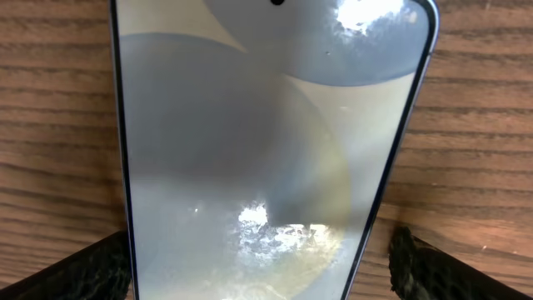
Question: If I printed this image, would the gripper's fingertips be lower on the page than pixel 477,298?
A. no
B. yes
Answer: A

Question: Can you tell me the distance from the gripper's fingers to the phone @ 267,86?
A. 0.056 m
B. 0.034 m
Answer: A

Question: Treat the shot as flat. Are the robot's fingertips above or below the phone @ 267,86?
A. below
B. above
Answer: A

